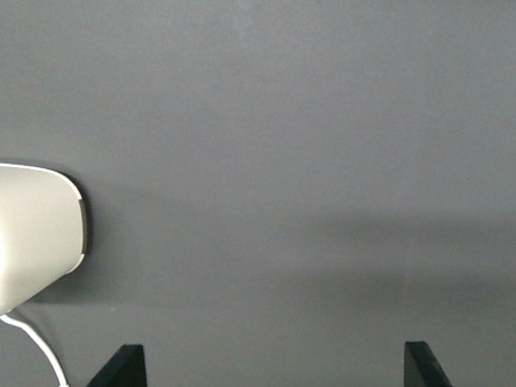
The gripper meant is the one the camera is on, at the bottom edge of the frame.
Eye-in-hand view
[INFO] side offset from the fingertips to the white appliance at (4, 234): Left by 0.268 m
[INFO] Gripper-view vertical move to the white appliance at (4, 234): Up
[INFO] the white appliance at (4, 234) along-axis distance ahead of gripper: 0.244 m
